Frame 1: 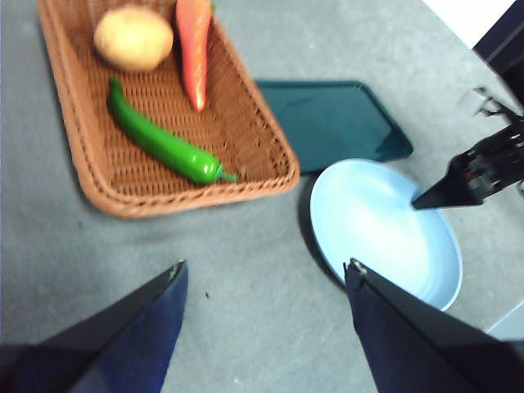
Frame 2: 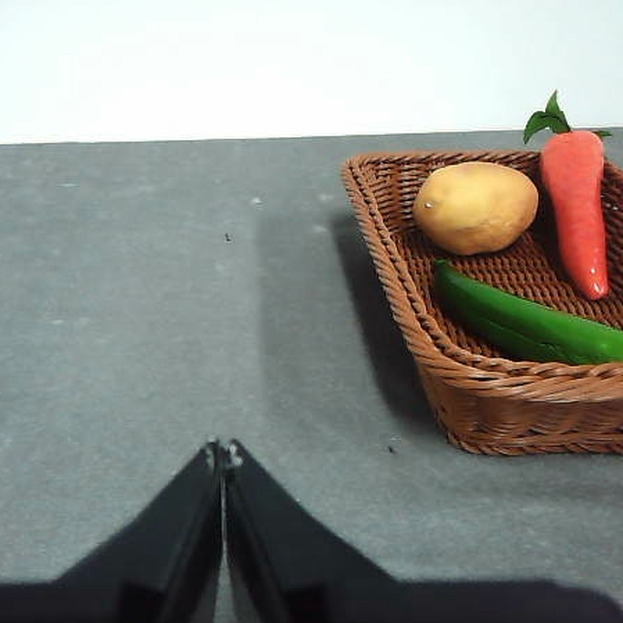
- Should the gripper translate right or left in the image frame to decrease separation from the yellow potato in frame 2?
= right
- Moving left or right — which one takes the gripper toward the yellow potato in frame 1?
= left
